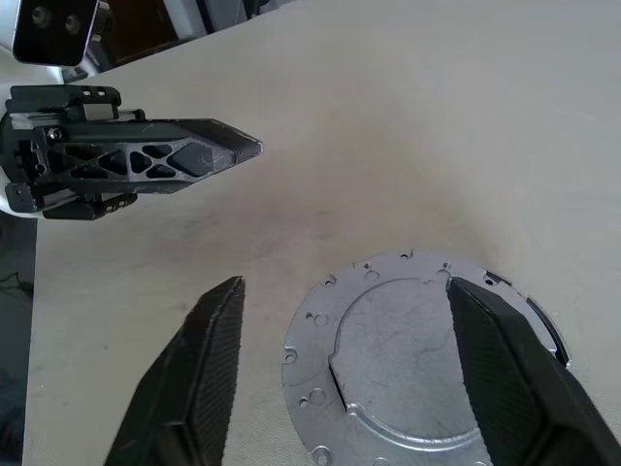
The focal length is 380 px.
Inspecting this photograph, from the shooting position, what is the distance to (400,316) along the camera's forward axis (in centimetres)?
12.3

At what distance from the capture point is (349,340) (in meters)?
0.12

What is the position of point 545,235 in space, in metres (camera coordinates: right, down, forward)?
(0.120, 0.001, 0.191)

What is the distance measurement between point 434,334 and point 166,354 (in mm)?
79

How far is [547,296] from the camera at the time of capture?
6.55 inches

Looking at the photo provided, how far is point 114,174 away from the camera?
158 mm

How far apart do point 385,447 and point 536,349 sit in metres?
0.05

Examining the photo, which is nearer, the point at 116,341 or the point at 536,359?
the point at 536,359

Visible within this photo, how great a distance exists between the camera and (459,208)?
8.58 inches

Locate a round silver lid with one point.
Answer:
(408, 359)

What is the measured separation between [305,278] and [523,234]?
11.4 centimetres

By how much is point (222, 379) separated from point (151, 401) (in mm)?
17

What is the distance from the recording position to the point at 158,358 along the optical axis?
7.2 cm

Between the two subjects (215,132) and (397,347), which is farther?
(215,132)

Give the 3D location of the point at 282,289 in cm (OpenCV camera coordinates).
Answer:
(-1.3, 3.0, 19.9)

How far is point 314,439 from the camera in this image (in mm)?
110

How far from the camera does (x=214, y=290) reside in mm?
94

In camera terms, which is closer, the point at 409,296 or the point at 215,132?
the point at 409,296
